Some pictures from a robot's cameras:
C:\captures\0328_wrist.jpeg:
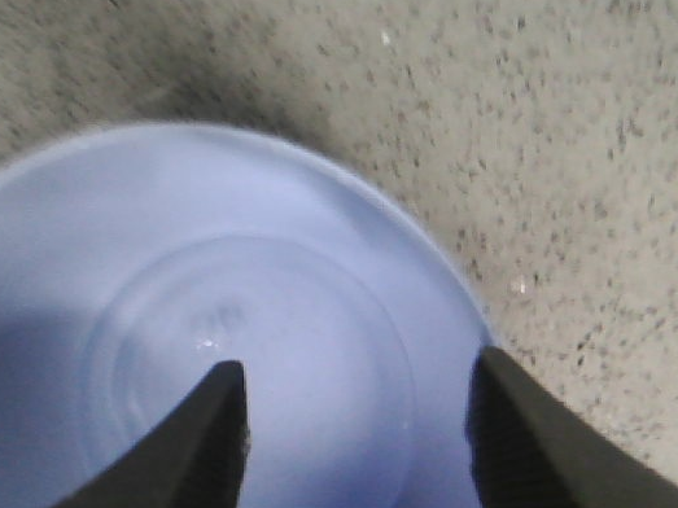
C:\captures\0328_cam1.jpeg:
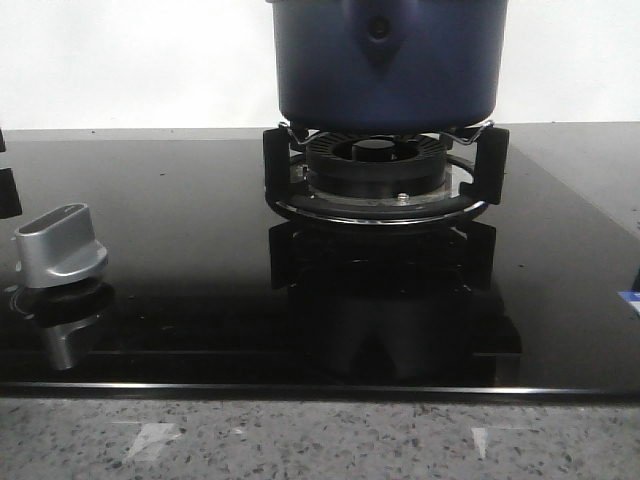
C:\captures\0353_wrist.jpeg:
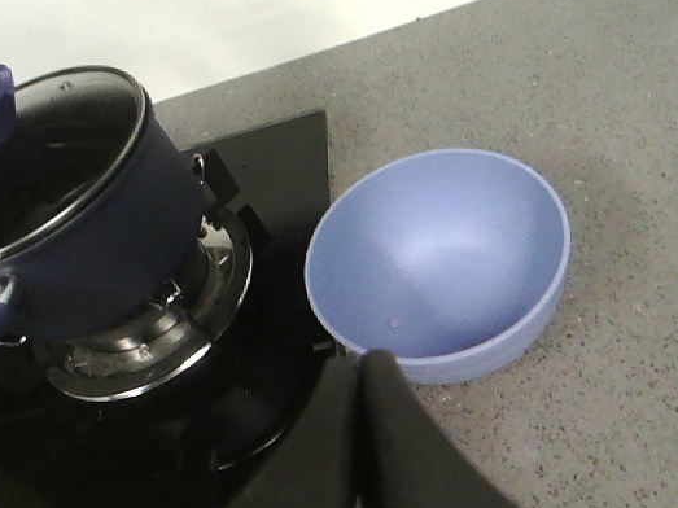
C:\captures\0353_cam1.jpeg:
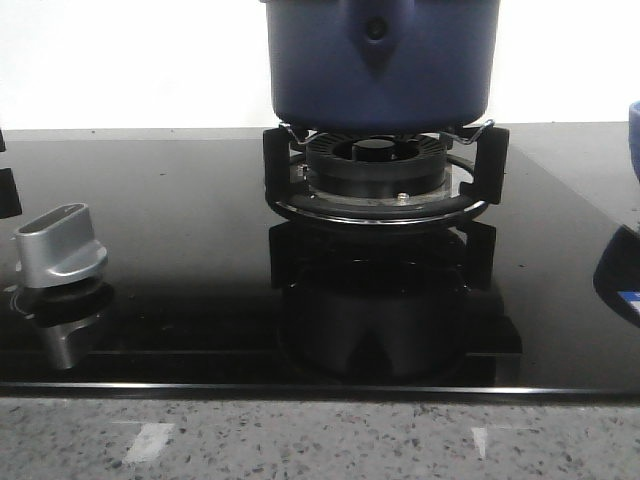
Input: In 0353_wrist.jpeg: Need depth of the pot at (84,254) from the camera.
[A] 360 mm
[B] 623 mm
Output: A
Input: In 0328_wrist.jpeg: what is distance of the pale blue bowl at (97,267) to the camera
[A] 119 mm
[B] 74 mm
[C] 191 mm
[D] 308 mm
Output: C
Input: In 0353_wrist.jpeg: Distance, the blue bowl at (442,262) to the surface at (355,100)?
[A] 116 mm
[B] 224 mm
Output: B
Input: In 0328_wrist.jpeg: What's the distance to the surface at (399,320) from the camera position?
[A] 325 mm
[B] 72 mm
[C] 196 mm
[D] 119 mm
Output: C
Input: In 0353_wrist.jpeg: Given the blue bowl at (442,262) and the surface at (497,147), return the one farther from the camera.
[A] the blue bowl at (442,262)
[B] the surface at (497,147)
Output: B
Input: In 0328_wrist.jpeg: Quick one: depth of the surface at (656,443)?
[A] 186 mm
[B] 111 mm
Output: A
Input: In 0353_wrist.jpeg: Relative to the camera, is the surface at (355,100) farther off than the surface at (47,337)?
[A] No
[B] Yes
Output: B
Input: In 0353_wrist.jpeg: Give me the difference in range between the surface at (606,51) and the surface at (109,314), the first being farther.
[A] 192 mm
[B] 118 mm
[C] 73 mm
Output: B
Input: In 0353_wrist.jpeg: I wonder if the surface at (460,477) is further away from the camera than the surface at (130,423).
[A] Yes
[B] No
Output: B
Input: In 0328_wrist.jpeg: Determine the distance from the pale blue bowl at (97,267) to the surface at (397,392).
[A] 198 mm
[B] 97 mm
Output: B
